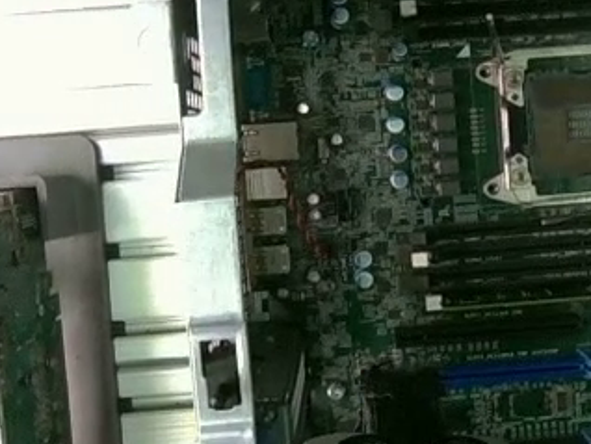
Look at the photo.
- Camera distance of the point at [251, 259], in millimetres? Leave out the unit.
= 337
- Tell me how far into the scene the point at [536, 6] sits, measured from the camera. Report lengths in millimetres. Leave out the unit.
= 334
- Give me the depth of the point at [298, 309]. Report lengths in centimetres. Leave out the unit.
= 36
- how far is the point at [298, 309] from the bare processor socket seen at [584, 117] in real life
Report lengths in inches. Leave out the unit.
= 7
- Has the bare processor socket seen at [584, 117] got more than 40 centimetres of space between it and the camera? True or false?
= false
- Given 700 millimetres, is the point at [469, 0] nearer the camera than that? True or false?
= true
